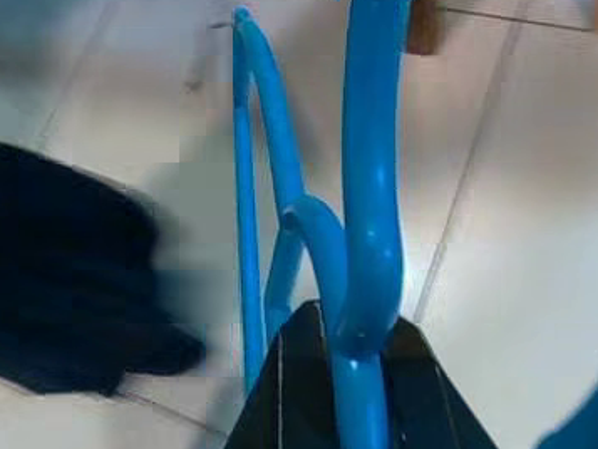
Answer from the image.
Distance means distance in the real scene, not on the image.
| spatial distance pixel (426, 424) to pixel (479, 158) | 79.2 cm |
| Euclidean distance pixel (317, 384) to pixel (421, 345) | 1.4 cm |
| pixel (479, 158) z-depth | 83.1 cm |
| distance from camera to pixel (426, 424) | 7.4 cm |
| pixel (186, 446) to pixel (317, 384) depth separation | 66.1 cm |
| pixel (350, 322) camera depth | 7.7 cm |
